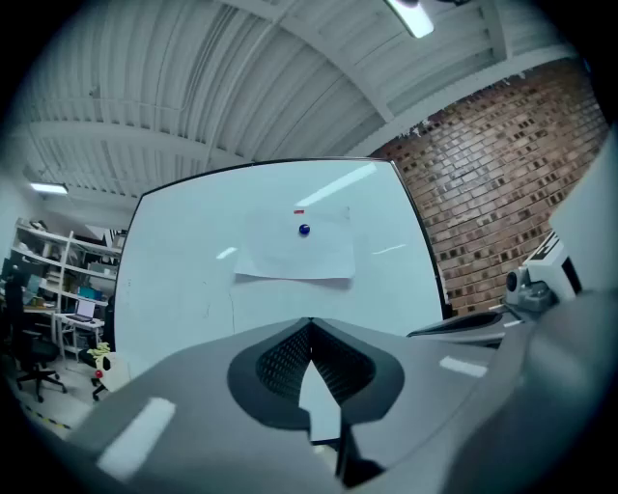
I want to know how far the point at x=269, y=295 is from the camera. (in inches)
12.7 in
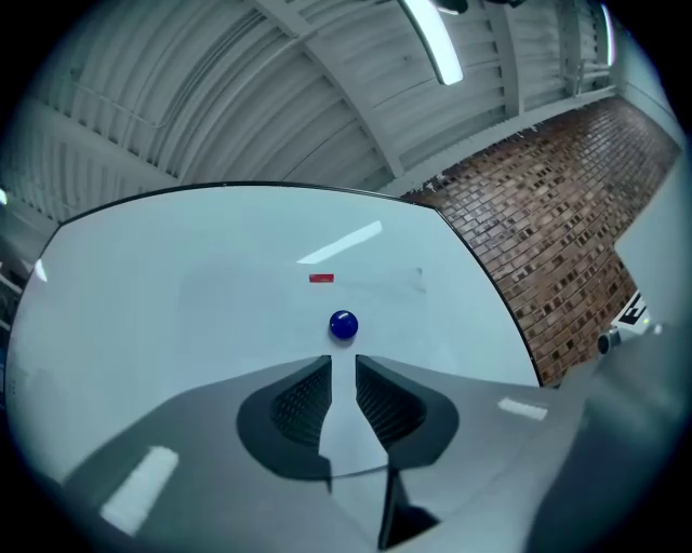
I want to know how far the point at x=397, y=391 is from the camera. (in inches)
2.5 in
